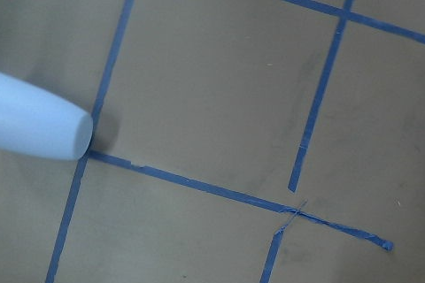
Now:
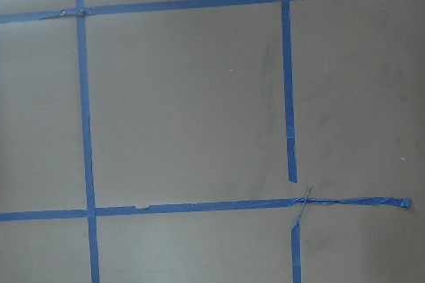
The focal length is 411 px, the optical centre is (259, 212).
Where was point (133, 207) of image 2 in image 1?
[128, 161]
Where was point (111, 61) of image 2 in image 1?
[155, 13]
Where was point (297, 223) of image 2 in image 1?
[281, 230]
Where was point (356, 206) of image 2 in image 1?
[341, 233]
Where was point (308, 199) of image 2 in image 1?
[300, 211]
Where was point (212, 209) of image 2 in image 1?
[206, 190]
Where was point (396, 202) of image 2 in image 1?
[379, 241]
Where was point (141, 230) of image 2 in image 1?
[128, 187]
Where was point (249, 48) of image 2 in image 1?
[293, 49]
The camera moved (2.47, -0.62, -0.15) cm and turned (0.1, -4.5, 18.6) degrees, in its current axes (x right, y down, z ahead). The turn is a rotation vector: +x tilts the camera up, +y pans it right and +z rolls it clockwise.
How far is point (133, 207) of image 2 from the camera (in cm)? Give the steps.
Match in image 1: (128, 161)
Lens distortion: small
Without the rotation = (128, 161) rotated by (-0.1, 4.5, -18.6) degrees = (153, 201)
Shift in x = 153 − 133 = 20 px
Pixels from centre = 153 − 259 = -106 px
Depth = (focal length × move right − pixels from centre × move ahead) / shift = (411 × 2.47 − (-106) × (-0.15)) / 20 = (1015.17 − 15.9) / 20 = 999.27 / 20 = 50.0 cm
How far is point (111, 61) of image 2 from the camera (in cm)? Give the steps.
Match in image 1: (155, 13)
Lens distortion: small
Without the rotation = (155, 13) rotated by (-0.1, 4.5, -18.6) degrees = (132, 56)
Shift in x = 132 − 111 = 21 px
Pixels from centre = 132 − 259 = -127 px
Depth = (focal length × move right − pixels from centre × move ahead) / shift = (411 × 2.47 − (-127) × (-0.15)) / 21 = (1015.17 − 19.05) / 21 = 996.12 / 21 = 47.4 cm
